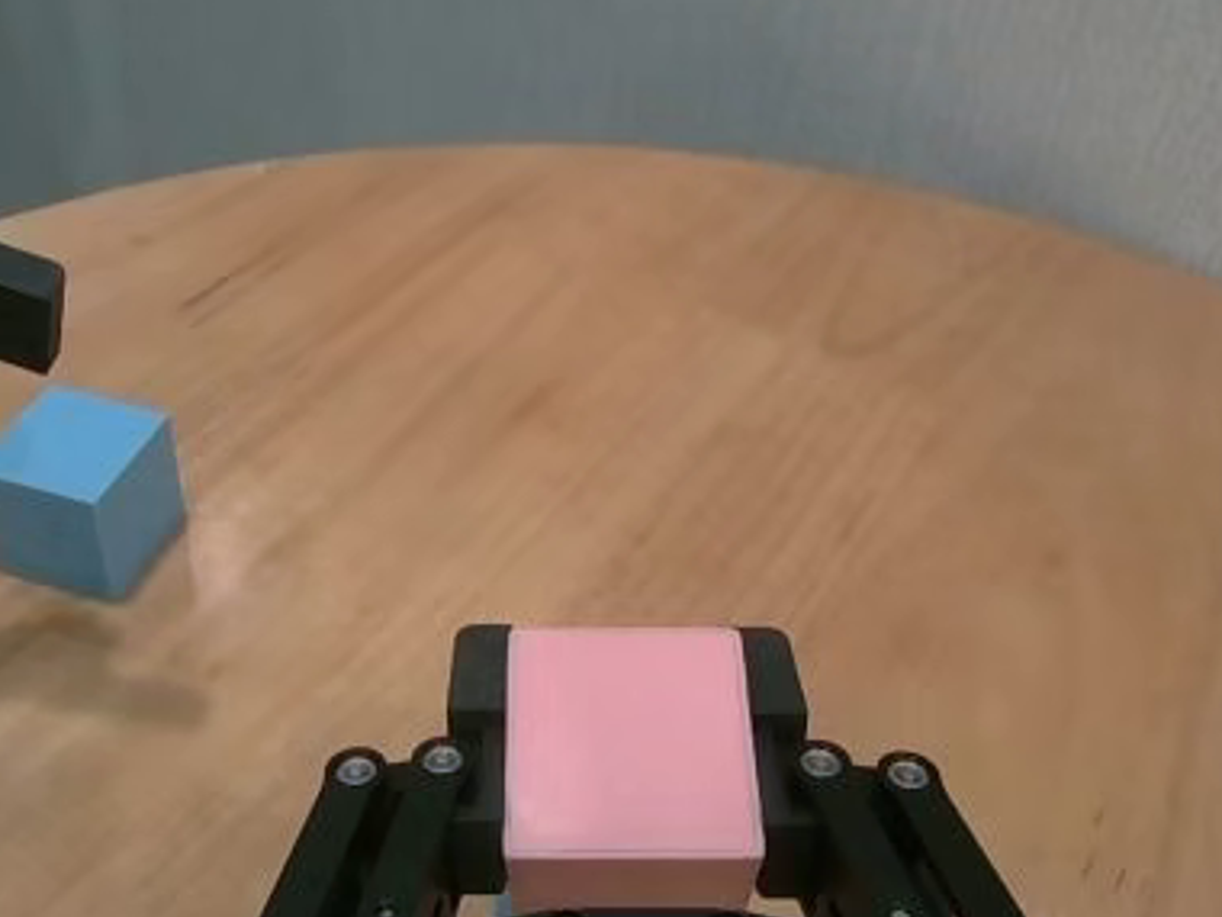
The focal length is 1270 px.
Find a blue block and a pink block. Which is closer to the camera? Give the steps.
Blue block: at (75, 487), depth ≈ 25.5 cm
Pink block: at (635, 780), depth ≈ 14.0 cm
Compare the depths: 14.0 < 25.5
Closer: pink block
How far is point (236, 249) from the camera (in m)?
0.38
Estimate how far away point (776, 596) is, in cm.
28.2
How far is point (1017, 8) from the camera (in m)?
0.41
